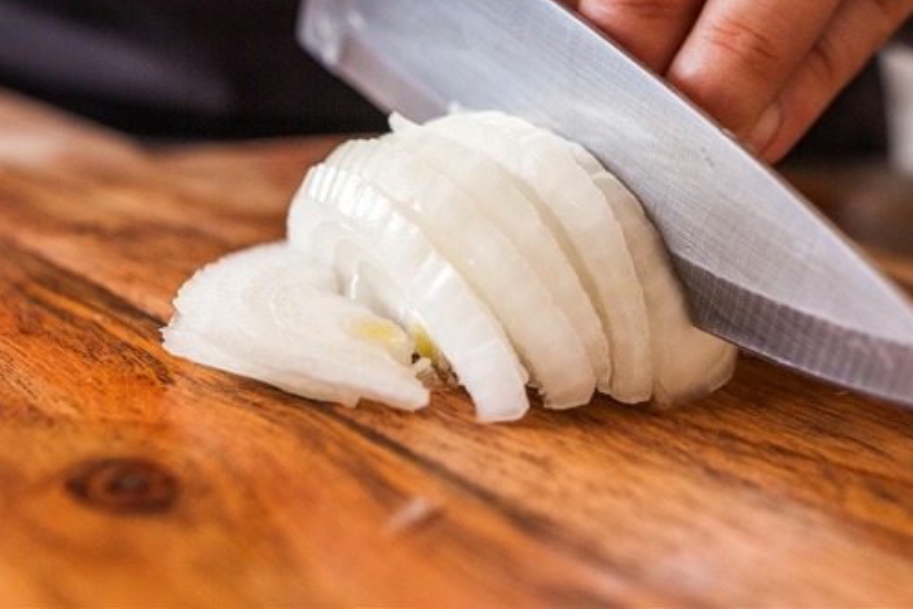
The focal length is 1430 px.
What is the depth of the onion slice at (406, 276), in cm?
23.1
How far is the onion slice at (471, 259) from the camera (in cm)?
23.1
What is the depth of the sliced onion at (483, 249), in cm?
23.5
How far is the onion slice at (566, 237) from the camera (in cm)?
23.7
